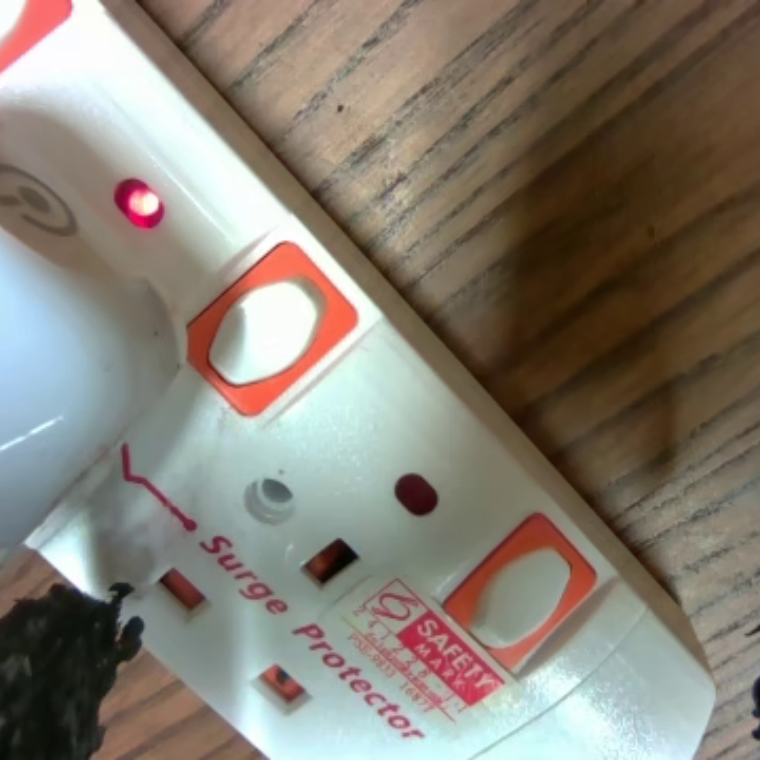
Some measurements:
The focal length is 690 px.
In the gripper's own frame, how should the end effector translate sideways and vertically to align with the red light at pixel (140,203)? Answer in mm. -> Left 40 millimeters; up 55 millimeters
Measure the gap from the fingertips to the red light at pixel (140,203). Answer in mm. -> Approximately 70 millimeters
